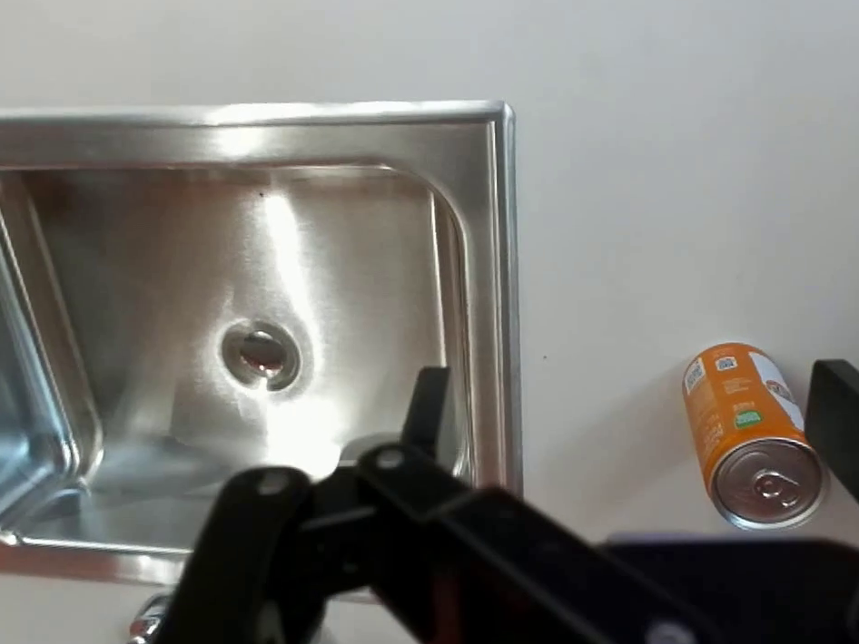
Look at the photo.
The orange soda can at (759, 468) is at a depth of 31 cm.
